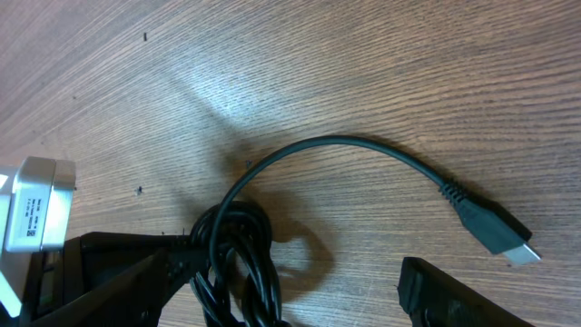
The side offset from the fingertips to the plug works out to 4 in right.
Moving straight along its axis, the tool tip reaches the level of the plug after 2 in.
